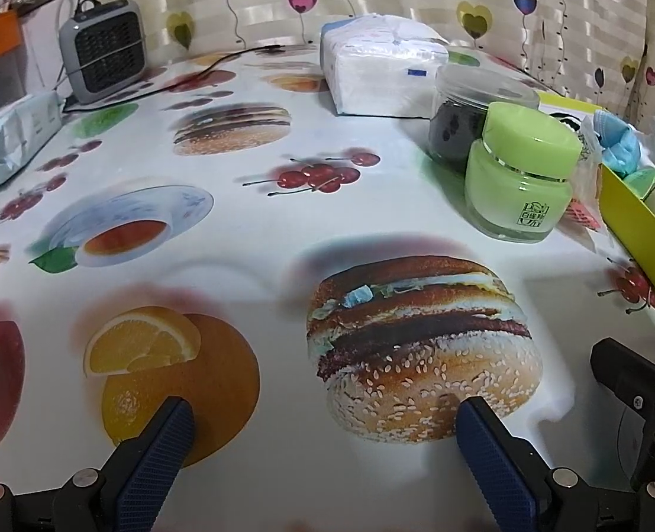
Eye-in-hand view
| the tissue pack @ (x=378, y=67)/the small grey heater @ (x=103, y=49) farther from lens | the small grey heater |
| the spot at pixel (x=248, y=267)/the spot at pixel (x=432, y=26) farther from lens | the spot at pixel (x=432, y=26) |
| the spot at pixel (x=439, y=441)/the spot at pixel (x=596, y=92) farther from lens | the spot at pixel (x=596, y=92) |
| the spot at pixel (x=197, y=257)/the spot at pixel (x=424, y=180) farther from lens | the spot at pixel (x=424, y=180) |
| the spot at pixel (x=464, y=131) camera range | 19.8 centimeters |
